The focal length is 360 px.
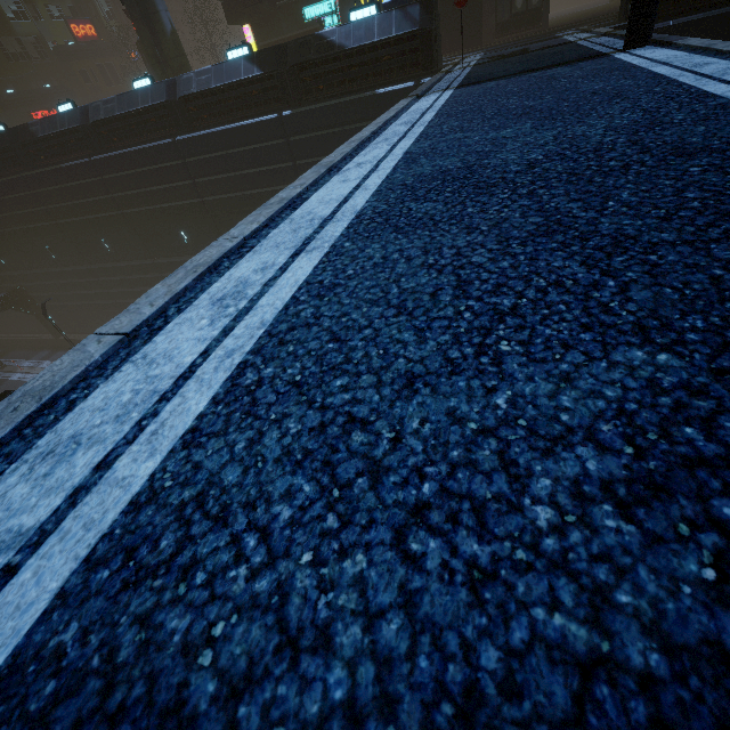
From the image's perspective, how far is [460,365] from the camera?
1274 millimetres

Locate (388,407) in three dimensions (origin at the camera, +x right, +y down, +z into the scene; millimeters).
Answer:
(76, 140, 1193)

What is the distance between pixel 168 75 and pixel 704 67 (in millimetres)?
24810

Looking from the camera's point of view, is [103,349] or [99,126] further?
[99,126]

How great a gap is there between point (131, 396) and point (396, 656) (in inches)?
55.5

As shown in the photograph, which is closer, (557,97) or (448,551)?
(448,551)

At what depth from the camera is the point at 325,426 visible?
3.90 feet

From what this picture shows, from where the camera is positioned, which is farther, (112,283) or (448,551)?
(112,283)

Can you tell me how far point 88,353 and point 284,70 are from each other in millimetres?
17743

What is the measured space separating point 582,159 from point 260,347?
2.69 metres

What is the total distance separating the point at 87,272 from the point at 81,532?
31995 mm

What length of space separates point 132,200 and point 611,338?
84.4ft

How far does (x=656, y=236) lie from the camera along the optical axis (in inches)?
64.9

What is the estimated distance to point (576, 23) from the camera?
18.4 metres

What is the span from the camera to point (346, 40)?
45.6ft

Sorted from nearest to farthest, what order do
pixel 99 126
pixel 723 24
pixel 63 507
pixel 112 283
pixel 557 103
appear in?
pixel 63 507 → pixel 557 103 → pixel 723 24 → pixel 99 126 → pixel 112 283

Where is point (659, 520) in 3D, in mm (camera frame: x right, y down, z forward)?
(633, 334, 783)

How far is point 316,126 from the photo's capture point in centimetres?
1552

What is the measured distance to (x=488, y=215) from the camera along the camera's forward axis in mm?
2227

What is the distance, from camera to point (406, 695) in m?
0.66

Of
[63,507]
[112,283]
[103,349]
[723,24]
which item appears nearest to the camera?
[63,507]

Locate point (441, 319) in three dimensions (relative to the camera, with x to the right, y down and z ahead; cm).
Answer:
(32, -19, 150)

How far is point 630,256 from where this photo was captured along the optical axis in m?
1.57
